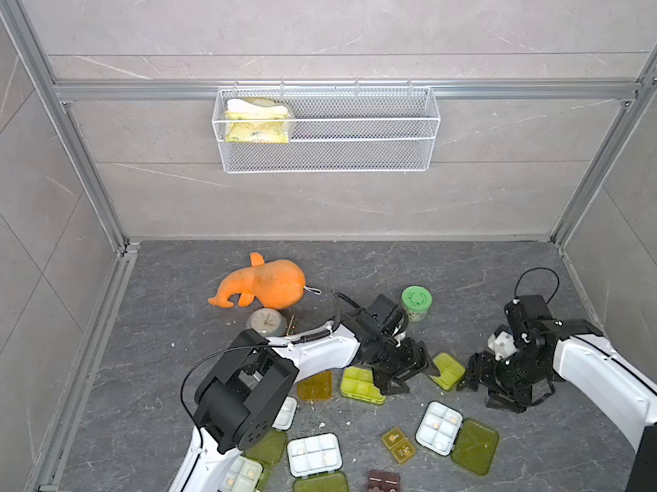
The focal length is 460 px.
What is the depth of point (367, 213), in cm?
120.8
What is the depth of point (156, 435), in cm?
90.1
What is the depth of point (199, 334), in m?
1.052
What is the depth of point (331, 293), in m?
1.120
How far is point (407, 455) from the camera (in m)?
0.858
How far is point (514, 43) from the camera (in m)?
0.883
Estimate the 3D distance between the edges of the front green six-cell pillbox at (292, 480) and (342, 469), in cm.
9.3
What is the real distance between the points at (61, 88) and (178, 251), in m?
0.452
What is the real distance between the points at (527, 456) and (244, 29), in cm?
96.1
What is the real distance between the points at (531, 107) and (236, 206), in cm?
71.5
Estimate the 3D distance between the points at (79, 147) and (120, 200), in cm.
17.2
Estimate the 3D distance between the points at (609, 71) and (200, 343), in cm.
102.5
